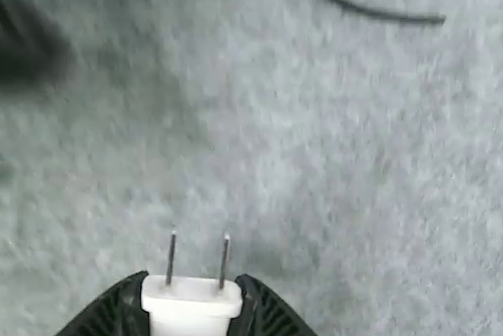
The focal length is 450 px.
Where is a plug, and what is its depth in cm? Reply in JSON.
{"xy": [190, 309], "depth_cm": 11.6}
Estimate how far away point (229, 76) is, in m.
0.21
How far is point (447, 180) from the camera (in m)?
0.25
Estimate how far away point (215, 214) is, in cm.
21.2
